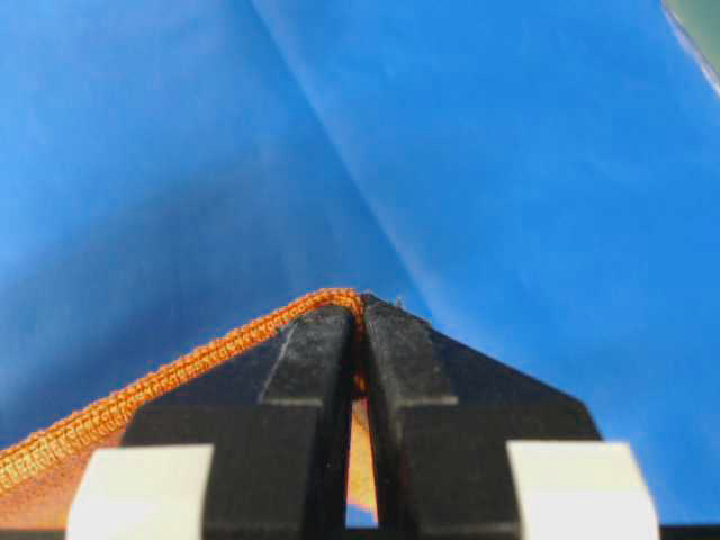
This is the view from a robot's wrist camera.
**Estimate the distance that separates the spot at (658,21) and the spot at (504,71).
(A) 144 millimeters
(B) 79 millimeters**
B

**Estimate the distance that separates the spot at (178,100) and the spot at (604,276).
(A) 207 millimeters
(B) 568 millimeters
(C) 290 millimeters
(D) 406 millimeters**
A

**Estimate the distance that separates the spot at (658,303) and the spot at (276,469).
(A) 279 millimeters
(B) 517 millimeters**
A

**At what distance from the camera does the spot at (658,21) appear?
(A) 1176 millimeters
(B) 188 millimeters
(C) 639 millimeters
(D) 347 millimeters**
D

